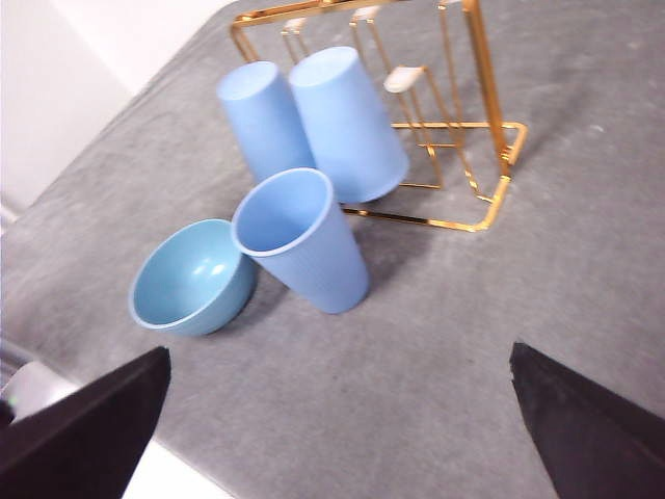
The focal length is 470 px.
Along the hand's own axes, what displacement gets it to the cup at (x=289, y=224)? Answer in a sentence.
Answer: The gripper should go 4.4 cm to the left, 5.2 cm down and 27.1 cm forward.
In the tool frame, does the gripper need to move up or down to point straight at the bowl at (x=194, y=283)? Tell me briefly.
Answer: You'd move down.
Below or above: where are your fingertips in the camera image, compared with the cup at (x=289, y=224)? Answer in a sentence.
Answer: In the camera image, the fingertips are below the cup at (x=289, y=224).
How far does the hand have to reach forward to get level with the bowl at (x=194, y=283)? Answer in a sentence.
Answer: The approach-axis offset between the TCP and the bowl is 32.9 cm.
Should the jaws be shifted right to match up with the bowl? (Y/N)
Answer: N
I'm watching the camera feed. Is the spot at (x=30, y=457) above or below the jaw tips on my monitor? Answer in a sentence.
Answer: The spot at (x=30, y=457) appears below the jaw tips in the photo.
